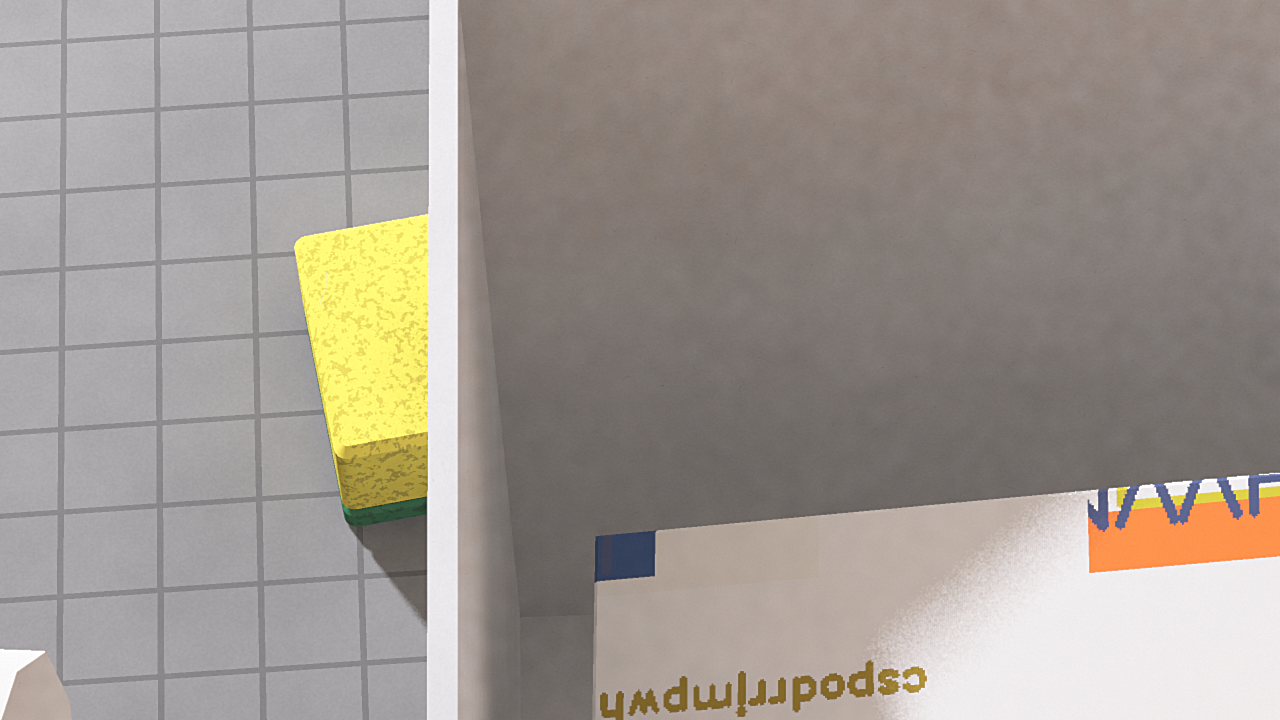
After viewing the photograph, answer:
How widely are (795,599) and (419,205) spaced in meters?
0.26

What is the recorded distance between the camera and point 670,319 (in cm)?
96.7

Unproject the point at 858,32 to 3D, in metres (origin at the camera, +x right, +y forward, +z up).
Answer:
(0.039, 0.894, 0.059)

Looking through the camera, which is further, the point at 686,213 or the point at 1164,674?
the point at 686,213

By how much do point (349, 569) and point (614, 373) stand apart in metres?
0.11

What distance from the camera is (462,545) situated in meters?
0.83

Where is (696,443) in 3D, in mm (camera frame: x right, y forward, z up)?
(11, 1004, -17)

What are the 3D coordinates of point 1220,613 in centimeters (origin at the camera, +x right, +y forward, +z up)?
(10.0, 85.8, -4.3)

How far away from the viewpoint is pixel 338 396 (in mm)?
1059

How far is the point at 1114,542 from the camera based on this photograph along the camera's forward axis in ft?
2.85

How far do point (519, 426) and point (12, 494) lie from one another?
0.14 m

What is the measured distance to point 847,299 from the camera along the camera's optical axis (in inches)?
37.92

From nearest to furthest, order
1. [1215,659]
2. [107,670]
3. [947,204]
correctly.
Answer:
[1215,659]
[947,204]
[107,670]

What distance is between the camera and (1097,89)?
35.80 inches

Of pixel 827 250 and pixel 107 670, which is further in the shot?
pixel 107 670

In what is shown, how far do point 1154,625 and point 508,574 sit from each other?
186mm

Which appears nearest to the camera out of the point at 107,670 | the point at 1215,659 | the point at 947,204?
the point at 1215,659

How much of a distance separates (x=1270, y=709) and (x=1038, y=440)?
0.17 metres

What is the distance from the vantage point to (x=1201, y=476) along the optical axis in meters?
1.02

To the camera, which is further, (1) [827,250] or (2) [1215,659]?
(1) [827,250]

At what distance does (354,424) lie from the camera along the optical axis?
3.460 ft

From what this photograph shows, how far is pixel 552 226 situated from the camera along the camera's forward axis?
0.94 metres

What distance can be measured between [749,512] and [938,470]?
4.1 cm
